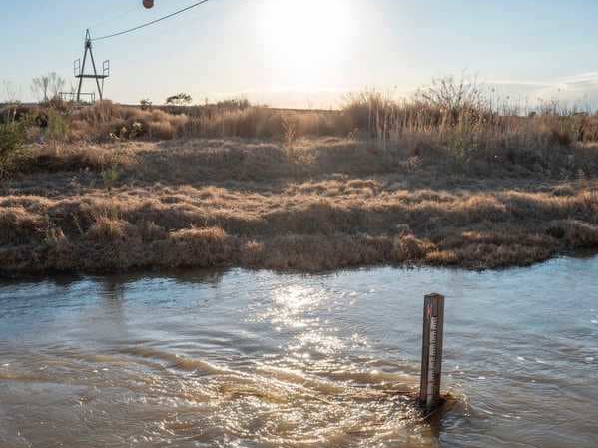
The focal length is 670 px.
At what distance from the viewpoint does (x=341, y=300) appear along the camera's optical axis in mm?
7468

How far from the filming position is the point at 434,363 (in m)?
4.53

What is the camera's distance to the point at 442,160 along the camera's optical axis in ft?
49.0

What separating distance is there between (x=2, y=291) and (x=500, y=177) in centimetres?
1047

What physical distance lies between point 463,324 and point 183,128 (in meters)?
12.7

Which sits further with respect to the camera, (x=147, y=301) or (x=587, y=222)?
(x=587, y=222)

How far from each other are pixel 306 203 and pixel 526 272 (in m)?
3.64

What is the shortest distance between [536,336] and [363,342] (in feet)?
5.31

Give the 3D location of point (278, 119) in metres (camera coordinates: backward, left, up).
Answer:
(-18.35, 0.57, 2.86)

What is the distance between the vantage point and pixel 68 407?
4.69 m

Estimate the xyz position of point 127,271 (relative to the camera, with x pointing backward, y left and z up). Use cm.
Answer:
(-874, 225, -63)

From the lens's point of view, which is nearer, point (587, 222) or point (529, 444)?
point (529, 444)

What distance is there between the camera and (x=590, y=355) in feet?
18.9

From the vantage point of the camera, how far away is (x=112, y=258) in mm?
8829

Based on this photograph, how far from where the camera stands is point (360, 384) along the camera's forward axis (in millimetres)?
5126

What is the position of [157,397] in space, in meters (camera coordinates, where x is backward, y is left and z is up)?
(-4.86, 1.04, -1.27)

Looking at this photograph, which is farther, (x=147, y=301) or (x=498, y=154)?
(x=498, y=154)

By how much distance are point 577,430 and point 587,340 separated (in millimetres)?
1910

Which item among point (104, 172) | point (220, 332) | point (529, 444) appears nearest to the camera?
point (529, 444)

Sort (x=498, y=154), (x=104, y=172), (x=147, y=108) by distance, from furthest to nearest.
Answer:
(x=147, y=108)
(x=498, y=154)
(x=104, y=172)

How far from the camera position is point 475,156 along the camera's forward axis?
15.4 m

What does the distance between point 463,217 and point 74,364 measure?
7.05m

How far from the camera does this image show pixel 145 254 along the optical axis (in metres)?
8.98
